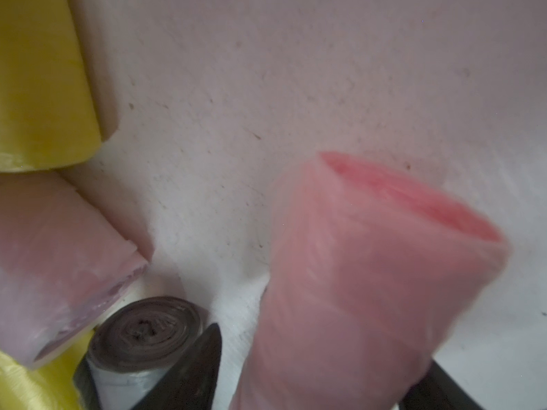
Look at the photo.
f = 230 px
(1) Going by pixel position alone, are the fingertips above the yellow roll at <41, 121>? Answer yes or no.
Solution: No
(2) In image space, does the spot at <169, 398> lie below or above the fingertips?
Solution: Below
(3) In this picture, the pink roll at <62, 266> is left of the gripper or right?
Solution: left
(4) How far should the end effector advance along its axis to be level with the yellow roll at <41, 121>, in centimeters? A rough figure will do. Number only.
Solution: 2
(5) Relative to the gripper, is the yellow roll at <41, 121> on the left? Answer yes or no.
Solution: Yes
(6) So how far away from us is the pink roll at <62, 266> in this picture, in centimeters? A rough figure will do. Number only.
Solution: 10
